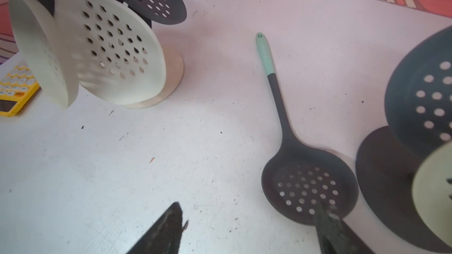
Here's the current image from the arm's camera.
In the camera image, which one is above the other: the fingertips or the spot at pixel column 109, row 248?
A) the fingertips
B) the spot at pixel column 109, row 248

A

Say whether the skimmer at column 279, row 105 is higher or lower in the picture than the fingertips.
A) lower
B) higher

B

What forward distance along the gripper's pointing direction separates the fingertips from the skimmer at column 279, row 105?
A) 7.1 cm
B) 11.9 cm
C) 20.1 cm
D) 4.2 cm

C

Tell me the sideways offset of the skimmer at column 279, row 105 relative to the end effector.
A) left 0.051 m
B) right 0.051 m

B

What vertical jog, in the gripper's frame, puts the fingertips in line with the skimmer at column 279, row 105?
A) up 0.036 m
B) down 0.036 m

B

